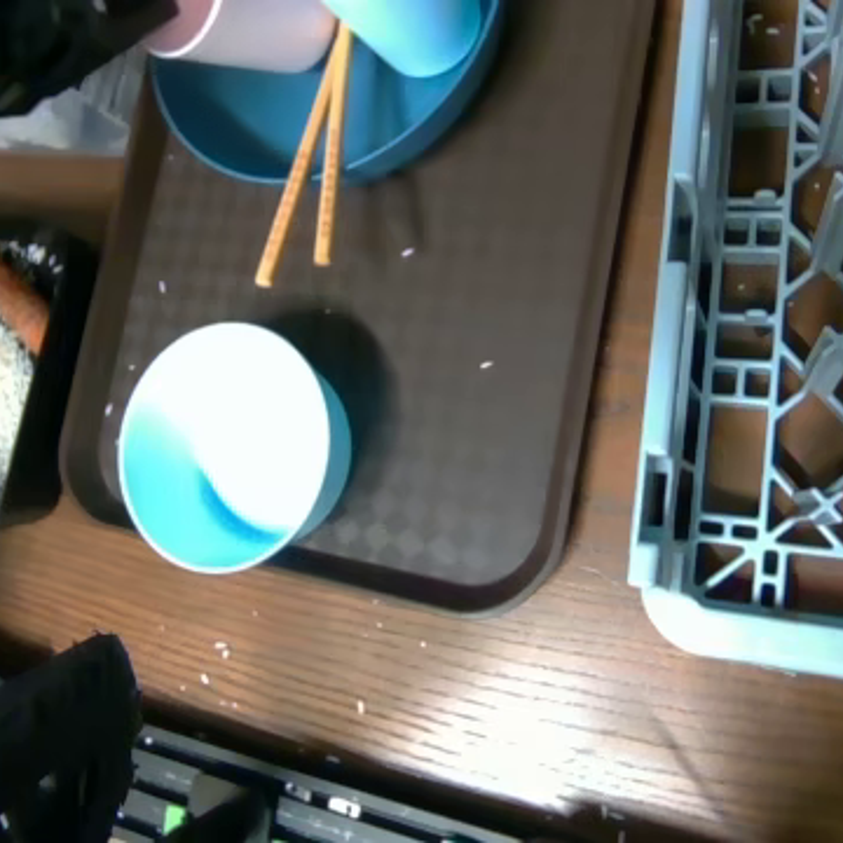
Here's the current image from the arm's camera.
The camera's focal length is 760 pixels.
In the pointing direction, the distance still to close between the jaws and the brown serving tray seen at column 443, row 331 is 11.7in.
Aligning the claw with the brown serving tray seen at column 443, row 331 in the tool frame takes 1.0in to the left and 1.9in down.
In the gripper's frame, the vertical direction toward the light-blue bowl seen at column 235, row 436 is down.
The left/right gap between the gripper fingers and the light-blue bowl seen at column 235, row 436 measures 5.5in to the left.
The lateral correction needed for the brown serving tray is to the left.
